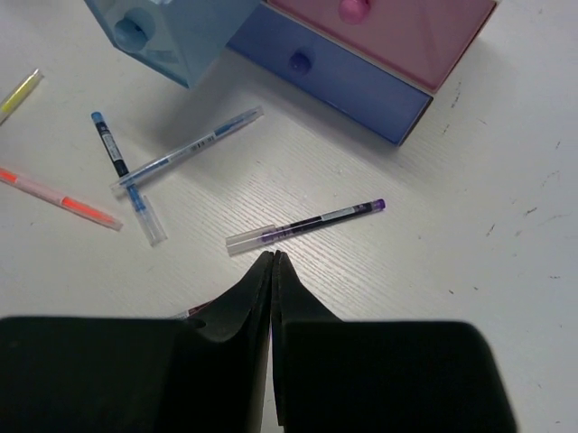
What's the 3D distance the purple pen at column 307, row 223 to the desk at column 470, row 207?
14.9cm
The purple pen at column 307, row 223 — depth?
30.1cm
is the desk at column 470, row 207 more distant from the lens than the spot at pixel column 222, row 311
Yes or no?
Yes
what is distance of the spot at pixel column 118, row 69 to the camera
35.1cm
